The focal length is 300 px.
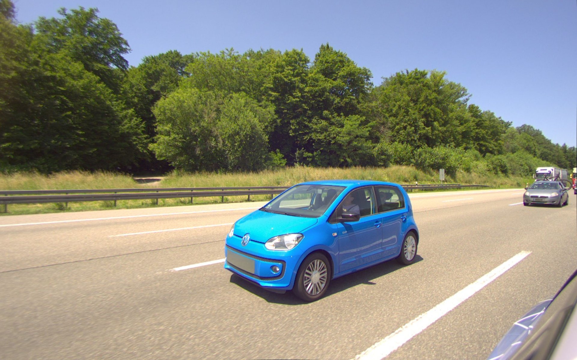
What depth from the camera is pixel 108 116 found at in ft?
110

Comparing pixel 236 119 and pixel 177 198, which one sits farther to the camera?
pixel 236 119

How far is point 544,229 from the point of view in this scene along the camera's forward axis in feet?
29.1

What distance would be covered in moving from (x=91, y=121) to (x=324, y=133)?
2689cm

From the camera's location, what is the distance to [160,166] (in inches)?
2457

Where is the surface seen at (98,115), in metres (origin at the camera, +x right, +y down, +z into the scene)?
(-21.33, -6.79, 34.18)

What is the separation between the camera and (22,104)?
25.4 meters

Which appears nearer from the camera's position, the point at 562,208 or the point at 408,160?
the point at 562,208

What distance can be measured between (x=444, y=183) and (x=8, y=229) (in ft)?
144

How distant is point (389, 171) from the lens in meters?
39.7

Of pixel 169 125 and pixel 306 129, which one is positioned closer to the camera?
pixel 169 125

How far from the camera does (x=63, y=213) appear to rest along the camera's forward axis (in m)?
12.8

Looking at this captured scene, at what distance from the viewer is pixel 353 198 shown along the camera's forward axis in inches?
171

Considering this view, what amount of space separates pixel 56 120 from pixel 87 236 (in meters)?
28.7

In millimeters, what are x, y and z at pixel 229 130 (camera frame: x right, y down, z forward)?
(-5963, -4773, 32183)

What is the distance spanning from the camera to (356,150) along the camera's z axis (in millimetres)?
43141

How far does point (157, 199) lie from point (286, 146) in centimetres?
2498

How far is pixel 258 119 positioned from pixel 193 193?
23.9 m

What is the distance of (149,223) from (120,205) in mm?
7006

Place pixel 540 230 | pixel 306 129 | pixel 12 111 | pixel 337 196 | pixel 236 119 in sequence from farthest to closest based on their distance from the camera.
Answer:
pixel 306 129, pixel 236 119, pixel 12 111, pixel 540 230, pixel 337 196

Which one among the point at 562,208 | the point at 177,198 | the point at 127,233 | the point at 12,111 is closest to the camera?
the point at 127,233

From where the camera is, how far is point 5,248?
6.37 metres

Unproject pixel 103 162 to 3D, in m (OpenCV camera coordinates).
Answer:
(-19.78, -1.45, 32.61)
